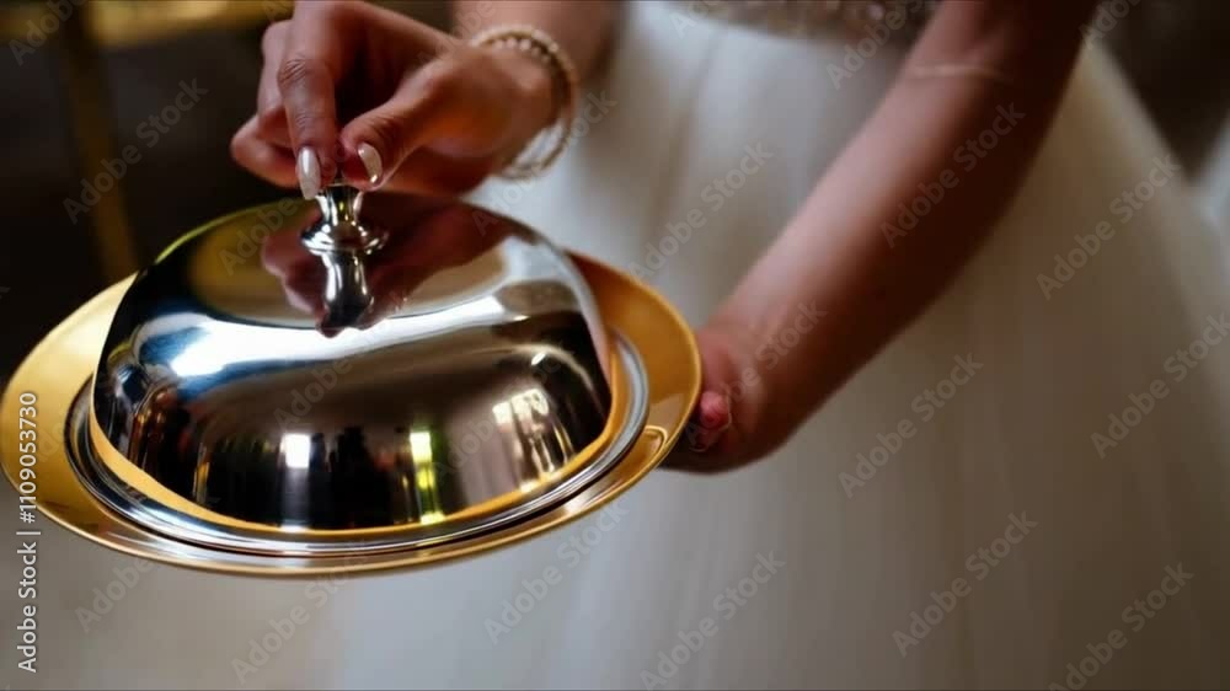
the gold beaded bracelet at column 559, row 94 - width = 6.0 cm.
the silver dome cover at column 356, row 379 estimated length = 20.4 cm.
